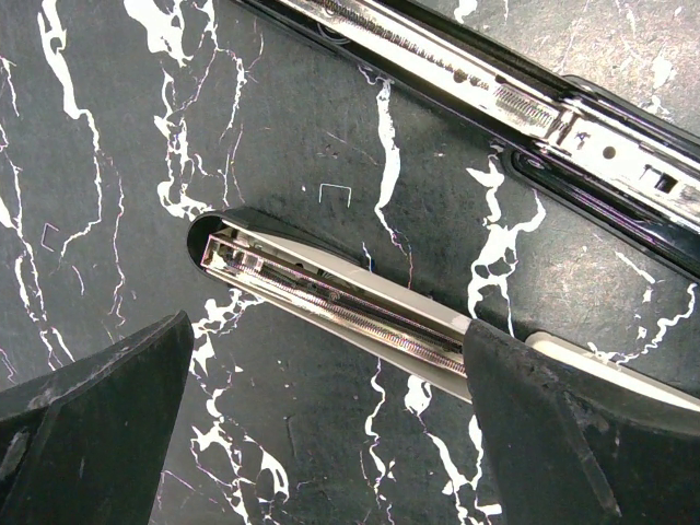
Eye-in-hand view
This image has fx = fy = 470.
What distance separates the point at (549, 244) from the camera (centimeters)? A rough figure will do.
18

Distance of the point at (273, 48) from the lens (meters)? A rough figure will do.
0.18

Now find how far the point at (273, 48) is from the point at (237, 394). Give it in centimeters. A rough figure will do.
16

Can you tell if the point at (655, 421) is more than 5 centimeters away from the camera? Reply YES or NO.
YES

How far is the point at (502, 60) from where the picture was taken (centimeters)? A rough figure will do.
15

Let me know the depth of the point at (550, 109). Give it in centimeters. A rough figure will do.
14

